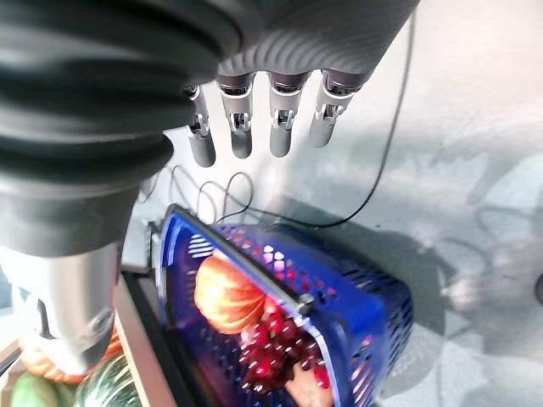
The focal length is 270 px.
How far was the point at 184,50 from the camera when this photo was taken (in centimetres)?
5.3

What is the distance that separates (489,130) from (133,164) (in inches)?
22.76

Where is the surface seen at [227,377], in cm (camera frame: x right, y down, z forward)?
(-6.1, 29.8, 51.5)

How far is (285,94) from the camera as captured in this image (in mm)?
134

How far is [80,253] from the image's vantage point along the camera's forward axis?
6.6 cm

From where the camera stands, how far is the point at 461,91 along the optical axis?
0.47m

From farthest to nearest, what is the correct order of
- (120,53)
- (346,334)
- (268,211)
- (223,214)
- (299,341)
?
(223,214) > (268,211) > (299,341) > (346,334) > (120,53)

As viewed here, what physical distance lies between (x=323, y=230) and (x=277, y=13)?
2.116ft

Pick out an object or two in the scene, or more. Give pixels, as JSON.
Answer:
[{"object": "basket", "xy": [372, 297]}]

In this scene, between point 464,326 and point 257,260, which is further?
point 464,326

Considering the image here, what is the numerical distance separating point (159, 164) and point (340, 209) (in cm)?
61.9

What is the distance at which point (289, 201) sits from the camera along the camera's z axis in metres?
0.77

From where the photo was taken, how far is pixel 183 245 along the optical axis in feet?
1.90

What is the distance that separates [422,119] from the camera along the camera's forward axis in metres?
0.52

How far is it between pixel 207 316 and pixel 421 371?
443 millimetres

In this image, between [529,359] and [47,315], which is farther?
[529,359]

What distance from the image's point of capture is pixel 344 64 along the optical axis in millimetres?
90

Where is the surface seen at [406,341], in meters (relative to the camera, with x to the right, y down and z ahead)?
(0.250, 0.207, 0.466)
